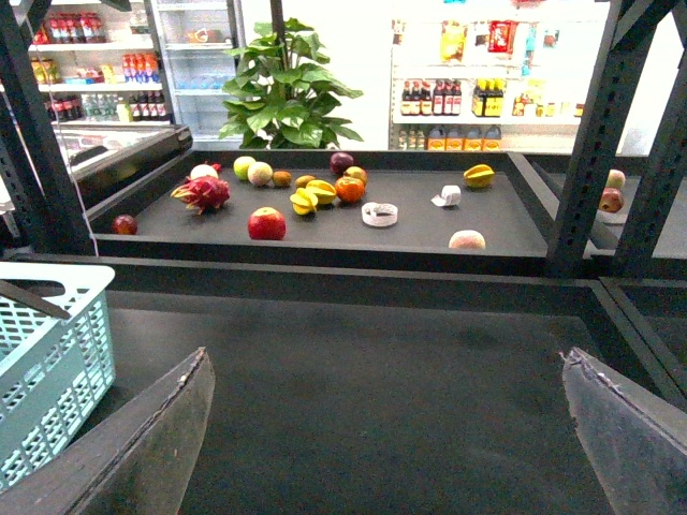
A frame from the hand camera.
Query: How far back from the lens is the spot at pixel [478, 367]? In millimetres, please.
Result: It's roughly 693mm from the lens.
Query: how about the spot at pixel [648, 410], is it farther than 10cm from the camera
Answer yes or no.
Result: no
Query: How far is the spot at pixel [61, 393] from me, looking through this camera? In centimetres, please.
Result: Around 54.9cm.
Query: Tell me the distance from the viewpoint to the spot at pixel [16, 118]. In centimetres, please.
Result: It's about 77.7cm away.
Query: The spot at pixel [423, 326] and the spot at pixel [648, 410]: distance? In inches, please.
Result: It's about 28.3in.
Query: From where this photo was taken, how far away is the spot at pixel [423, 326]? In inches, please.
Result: Estimated at 30.8in.
